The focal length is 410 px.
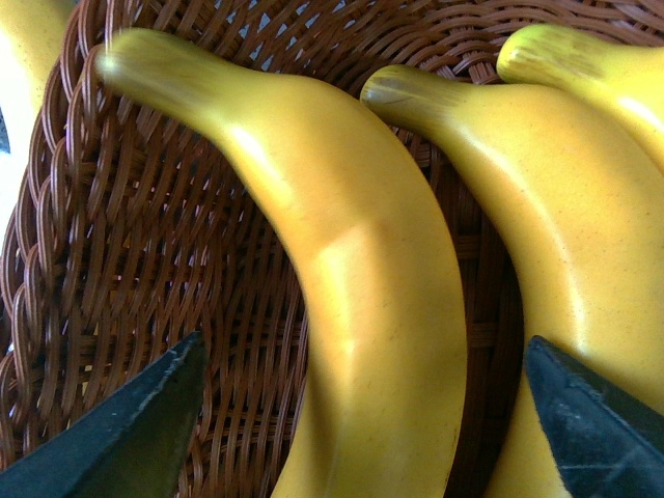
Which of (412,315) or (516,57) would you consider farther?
(516,57)

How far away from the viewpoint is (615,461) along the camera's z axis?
0.238 feet

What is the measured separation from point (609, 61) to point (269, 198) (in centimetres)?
9.4

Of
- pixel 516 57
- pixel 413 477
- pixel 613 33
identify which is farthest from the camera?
pixel 613 33

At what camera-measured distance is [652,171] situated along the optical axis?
0.096m

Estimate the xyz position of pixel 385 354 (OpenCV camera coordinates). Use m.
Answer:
(0.011, 0.021, 0.085)

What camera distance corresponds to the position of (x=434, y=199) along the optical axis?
9.7cm

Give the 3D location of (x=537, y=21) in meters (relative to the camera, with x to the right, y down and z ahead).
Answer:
(0.069, -0.078, 0.137)

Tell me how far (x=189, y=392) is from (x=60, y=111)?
0.239ft

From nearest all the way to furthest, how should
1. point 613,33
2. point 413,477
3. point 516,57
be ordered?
point 413,477 < point 516,57 < point 613,33

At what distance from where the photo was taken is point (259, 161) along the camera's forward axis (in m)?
0.092

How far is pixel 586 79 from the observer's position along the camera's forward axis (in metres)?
0.105

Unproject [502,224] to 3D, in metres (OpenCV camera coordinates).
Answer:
(0.045, -0.008, 0.109)

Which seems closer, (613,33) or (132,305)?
(132,305)

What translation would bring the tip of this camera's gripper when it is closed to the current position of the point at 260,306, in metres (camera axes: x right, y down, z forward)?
(-0.032, -0.005, 0.039)

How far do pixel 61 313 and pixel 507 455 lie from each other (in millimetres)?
118

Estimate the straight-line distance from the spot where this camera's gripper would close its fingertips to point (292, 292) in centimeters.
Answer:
4.6

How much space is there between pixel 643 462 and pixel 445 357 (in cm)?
3.6

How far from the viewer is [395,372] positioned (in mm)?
85

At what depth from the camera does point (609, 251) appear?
0.299 feet

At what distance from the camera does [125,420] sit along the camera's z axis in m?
0.068

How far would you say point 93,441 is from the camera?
0.064 meters

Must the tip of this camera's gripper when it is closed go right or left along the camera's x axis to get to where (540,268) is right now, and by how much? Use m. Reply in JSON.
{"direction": "right", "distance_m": 0.043}

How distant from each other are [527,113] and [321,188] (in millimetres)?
57

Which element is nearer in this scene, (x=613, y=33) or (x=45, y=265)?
(x=45, y=265)

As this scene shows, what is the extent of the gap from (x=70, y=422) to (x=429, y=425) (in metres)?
0.086

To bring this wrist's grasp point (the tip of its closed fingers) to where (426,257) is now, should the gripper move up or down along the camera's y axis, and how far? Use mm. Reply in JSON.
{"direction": "up", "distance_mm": 22}
